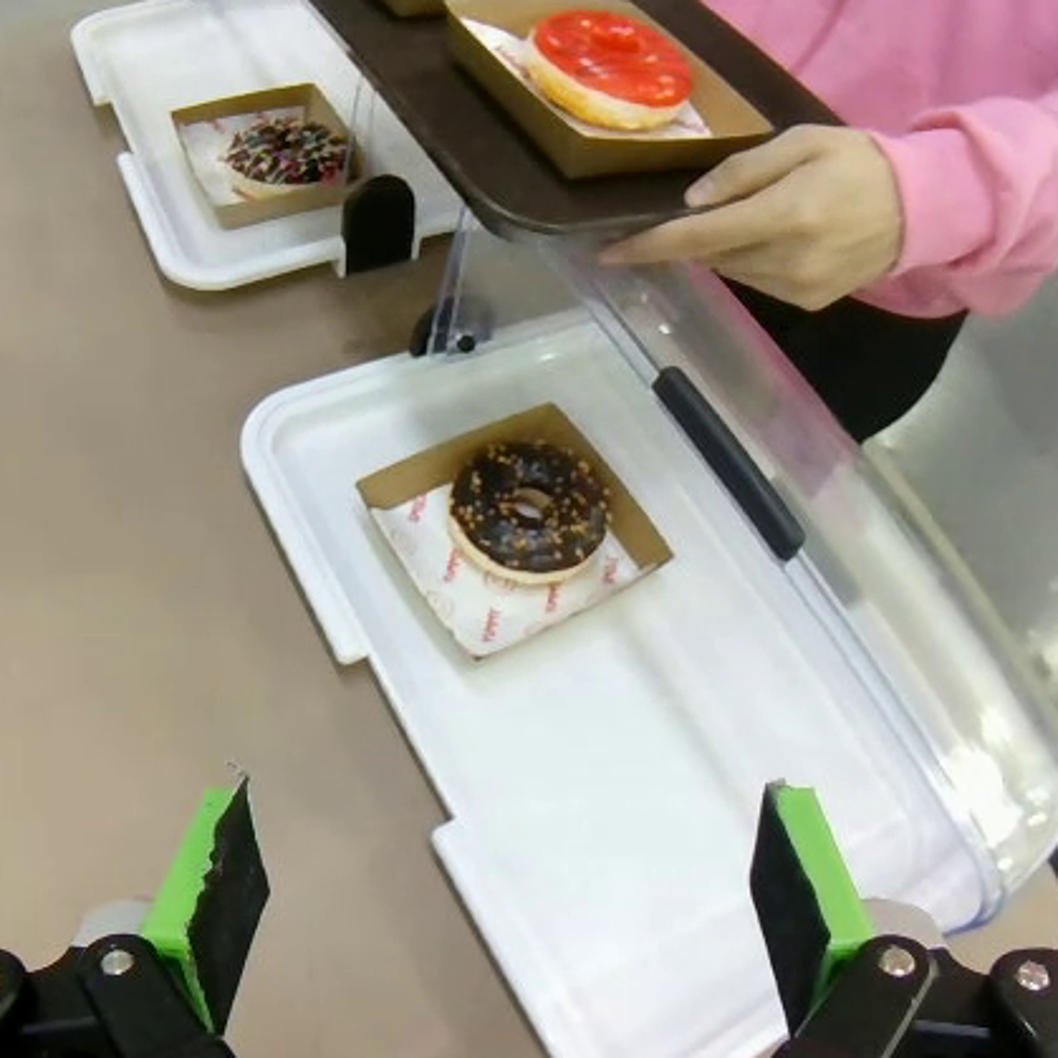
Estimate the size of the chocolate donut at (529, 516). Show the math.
True size ≈ 9.1 cm
Edge pixels: (450, 512), (607, 512)
Size in pixels = 607 - 450 = 157 px
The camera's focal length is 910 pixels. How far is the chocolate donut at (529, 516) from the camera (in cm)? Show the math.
Distance from the camera = focal length · true size / size in pixels = 910 · 9.1 / 157 = 52.7 cm
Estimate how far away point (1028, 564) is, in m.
1.875
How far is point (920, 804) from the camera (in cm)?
50.3
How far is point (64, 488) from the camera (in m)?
0.518
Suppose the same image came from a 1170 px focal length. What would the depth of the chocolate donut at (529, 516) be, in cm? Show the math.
Distance from the camera = focal length · true size / size in pixels = 1170 · 9.1 / 157 = 67.8 cm
